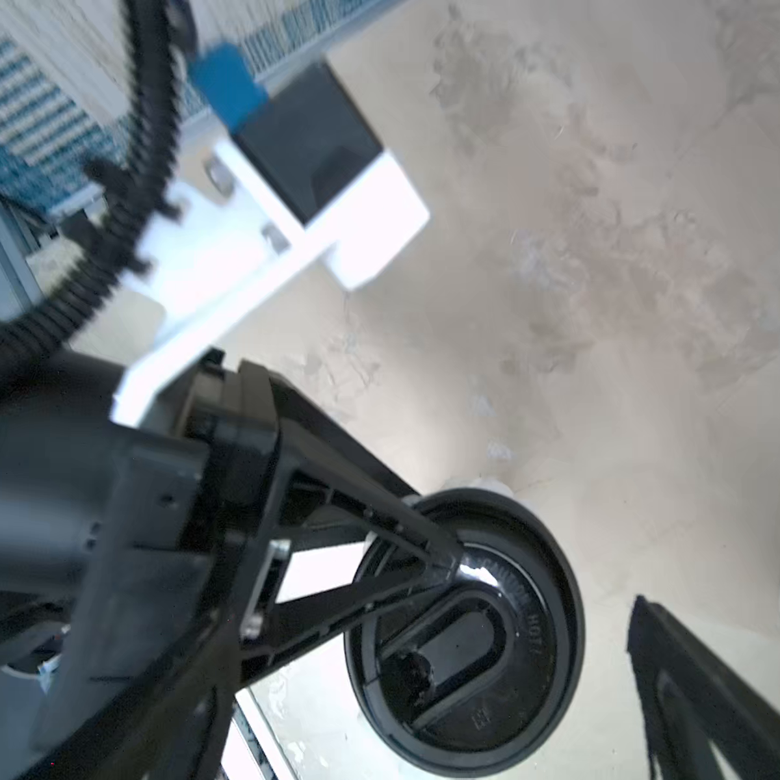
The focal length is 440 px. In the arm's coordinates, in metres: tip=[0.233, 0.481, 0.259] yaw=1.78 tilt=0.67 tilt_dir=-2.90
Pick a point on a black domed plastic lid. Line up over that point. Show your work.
Black domed plastic lid: pixel (470, 634)
Spot straight below the gripper: (444, 578)
Error right in the image ≈ 0.010 m
Error up in the image ≈ -0.017 m
Image right, in the arm's axes = (cos(yaw), sin(yaw)) = (cos(1.78), sin(1.78)) = (-0.208, 0.978)
Image up, in the arm's axes = (-sin(yaw), cos(yaw)) = (-0.978, -0.208)
Move = error right * image right + error up * image up = 0.010 * (-0.208, 0.978) + (-0.017) * (-0.978, -0.208) = (0.015, 0.013) m
Target = tip + move = (0.233, 0.481) + (0.015, 0.013) = (0.248, 0.494) m
Distance to move = sqrt(0.015^2 + 0.013^2) = 0.01985 m
Lined up already (within 0.02 m)? 0.01985 < 0.02, so yes
